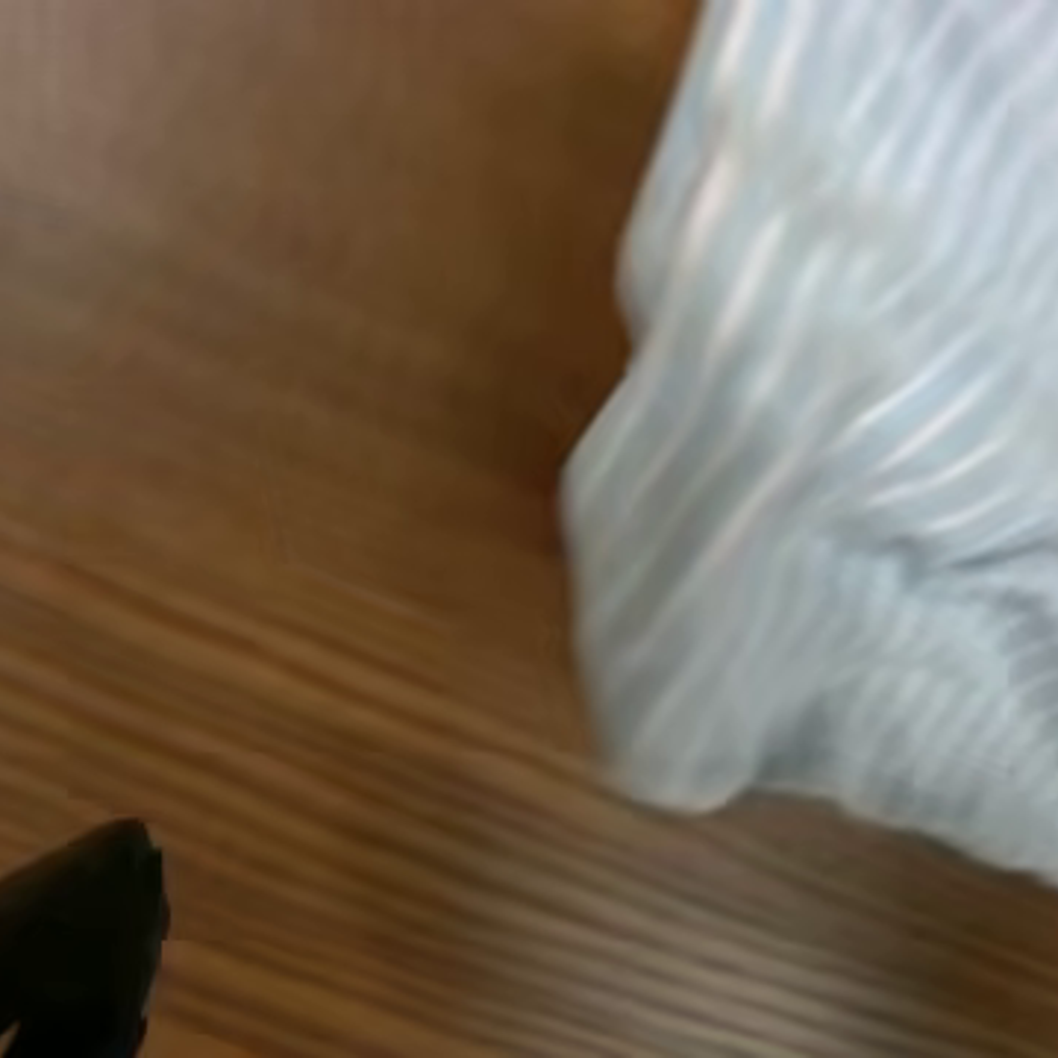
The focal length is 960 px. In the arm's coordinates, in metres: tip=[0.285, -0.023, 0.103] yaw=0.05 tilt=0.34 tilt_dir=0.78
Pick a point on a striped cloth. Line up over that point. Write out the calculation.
Striped cloth: pixel (1047, 424)
Going straight down, the gripper lands at: (491, 569)
Offset right in the picture ≈ 0.134 m
Offset up in the picture ≈ 0.027 m
Picture right, in the arm's axes = (cos(yaw), sin(yaw)) = (cos(0.05), sin(0.05)) = (0.999, 0.050)
Picture up, in the arm's axes = (-sin(yaw), cos(yaw)) = (-0.050, 0.999)
Move = offset right · picture right + offset up · picture up = 0.134 · (0.999, 0.050) + 0.027 · (-0.050, 0.999) = (0.133, 0.034) m
Goal = tip + move = (0.285, -0.023) + (0.133, 0.034) = (0.418, 0.011) m
Length of the move = √(0.133² + 0.034²) = 0.137 m
Lined up already (within 0.02 m)? 0.137 ≥ 0.02, so no
